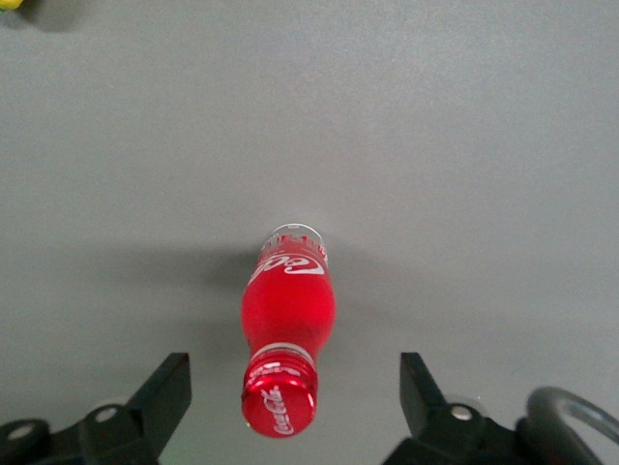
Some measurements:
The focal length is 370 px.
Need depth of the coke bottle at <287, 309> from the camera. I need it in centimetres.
16.0 cm
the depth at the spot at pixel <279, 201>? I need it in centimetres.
29.3 cm
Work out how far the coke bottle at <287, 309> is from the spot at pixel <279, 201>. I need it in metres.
0.146 m
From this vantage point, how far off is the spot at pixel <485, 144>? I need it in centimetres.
29.0 cm
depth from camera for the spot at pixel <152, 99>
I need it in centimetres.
27.2 cm
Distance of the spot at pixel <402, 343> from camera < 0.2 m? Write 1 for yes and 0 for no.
0
